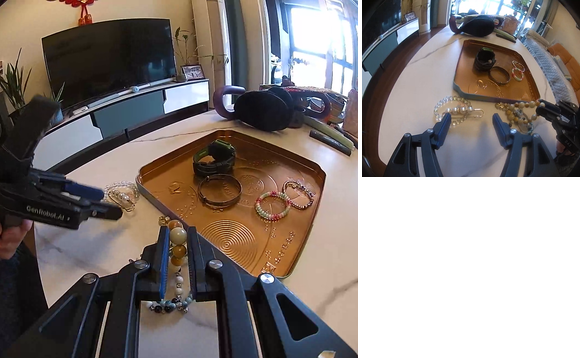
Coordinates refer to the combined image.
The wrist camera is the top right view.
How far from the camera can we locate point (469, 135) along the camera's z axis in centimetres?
13.0

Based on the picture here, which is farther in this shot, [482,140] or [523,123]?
[523,123]

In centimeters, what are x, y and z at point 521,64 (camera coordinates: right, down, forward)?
(20.6, -11.4, 28.4)

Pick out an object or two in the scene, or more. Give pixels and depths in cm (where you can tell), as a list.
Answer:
- pearl pin (462, 110): 14.3 cm
- clear bead bracelet (443, 101)
- marble table (416, 81): 16.5 cm
- copper tray (457, 75)

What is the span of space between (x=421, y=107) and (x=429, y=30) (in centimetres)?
184.0

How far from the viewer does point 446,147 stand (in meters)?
0.11

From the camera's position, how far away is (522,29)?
1.36 m

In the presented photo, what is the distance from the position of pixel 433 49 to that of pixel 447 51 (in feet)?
0.18

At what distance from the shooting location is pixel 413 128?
11.5cm

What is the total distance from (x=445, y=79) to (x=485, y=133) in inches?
5.53

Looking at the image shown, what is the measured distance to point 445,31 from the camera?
1.121 feet

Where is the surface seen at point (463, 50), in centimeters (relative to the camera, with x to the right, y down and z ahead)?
(-2.7, -13.9, 25.4)

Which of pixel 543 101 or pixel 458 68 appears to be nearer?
pixel 543 101

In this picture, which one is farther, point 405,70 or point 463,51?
point 463,51

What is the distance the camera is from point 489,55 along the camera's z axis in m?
0.22

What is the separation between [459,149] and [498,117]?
85mm

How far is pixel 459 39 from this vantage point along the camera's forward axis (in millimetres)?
300

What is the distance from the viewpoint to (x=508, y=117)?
0.519 ft
